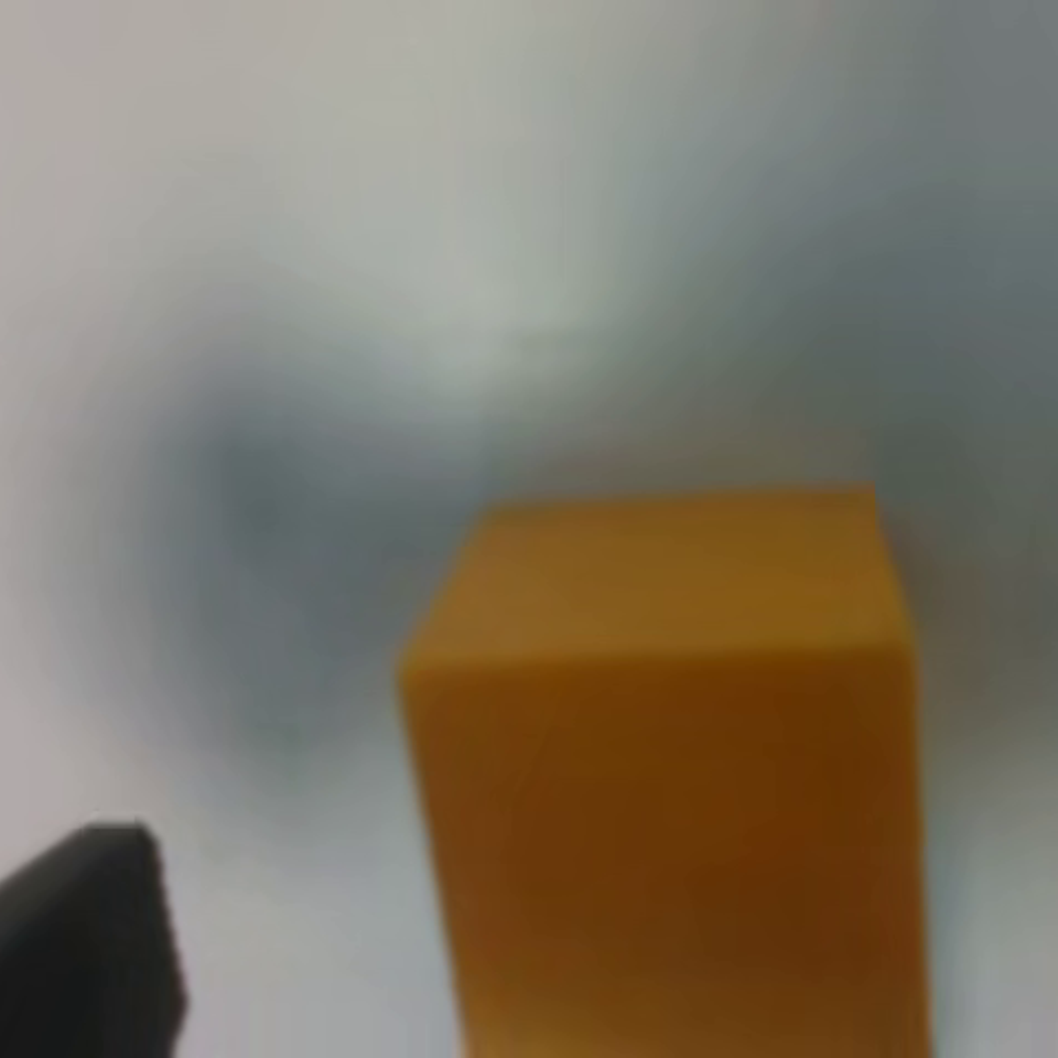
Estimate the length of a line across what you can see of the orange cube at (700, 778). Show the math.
Physical size ≈ 4.5 cm
Edges: (419, 789), (917, 771)
Apparent size = sqrt((917 - 419)^2 + (789 - 771)^2) = 498 px
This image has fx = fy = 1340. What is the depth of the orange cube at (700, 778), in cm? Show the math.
Distance = focal length * physical size / apparent size = 1340 * 4.5 / 498 = 12.1 cm
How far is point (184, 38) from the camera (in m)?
0.14
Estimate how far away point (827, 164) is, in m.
0.14
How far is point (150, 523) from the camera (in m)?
0.16
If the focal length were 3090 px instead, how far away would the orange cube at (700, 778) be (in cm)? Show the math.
Distance = focal length * physical size / apparent size = 3090 * 4.5 / 498 = 27.9 cm
